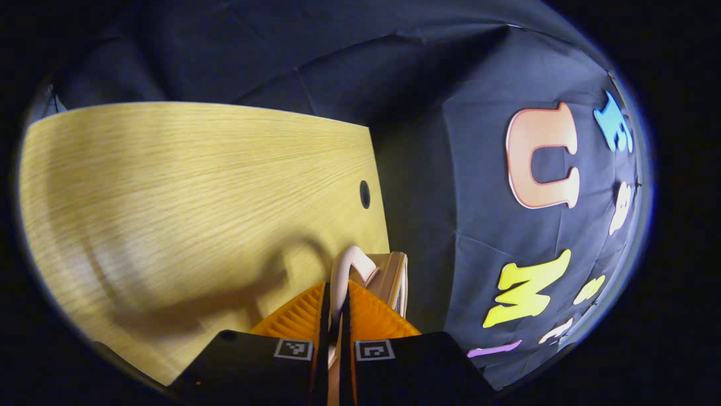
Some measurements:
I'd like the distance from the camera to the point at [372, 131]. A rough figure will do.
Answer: About 0.43 m from the camera.
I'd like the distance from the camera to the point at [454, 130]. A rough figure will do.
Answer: About 0.37 m from the camera.
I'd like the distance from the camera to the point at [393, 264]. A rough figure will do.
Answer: About 0.21 m from the camera.
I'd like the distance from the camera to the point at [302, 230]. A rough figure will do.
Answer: About 0.16 m from the camera.
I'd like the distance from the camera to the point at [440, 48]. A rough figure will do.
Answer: About 0.28 m from the camera.
